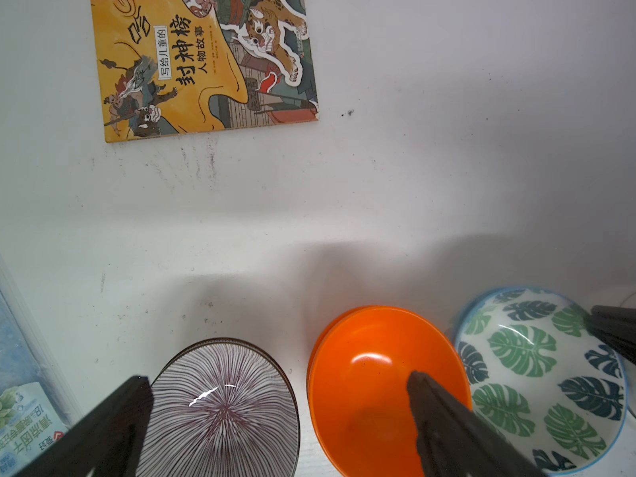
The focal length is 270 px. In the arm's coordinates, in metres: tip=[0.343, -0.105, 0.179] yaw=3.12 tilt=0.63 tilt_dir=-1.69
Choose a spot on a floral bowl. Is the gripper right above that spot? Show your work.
Floral bowl: pixel (545, 375)
Going straight down, the gripper lands at: (267, 319)
Offset right in the picture ≈ 0.235 m
Offset up in the picture ≈ -0.040 m
Picture right, in the arm's axes = (cos(yaw), sin(yaw)) = (cos(3.12), sin(3.12)) = (-1.000, 0.022)
Picture up, in the arm's axes = (-sin(yaw), cos(yaw)) = (-0.022, -1.000)
Move = offset right · picture right + offset up · picture up = 0.235 · (-1.000, 0.022) + (-0.040) · (-0.022, -1.000) = (-0.234, 0.045) m
Goal = tip + move = (0.343, -0.105) + (-0.234, 0.045) = (0.109, -0.060) m
Length of the move = √((-0.234)² + 0.045²) = 0.238 m
Lined up (within 0.02 m)? 0.238 ≥ 0.02, so no
